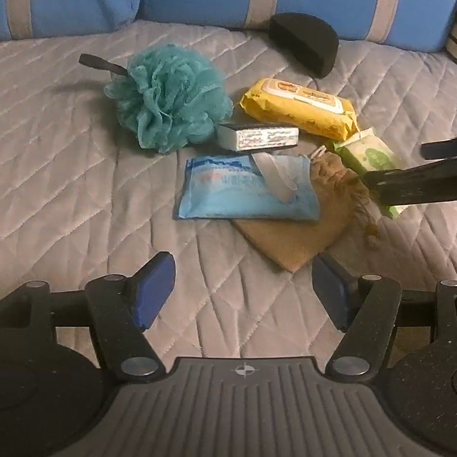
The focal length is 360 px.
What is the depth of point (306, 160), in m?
0.369
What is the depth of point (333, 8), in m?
0.537
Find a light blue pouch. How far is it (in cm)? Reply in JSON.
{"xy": [221, 186], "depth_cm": 32.7}
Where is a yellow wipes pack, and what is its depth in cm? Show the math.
Position in the image: (323, 114)
Opposite edges: (244, 93), (356, 123)
Apparent size = sqrt((356 - 244)**2 + (123 - 93)**2) = 116 px
Real size ~ 12.9 cm
Depth = focal length * real size / apparent size = 360 * 12.9 / 116 = 40.0 cm
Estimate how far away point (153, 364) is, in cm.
5.9
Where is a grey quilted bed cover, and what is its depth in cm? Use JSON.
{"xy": [2, 173], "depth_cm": 31.2}
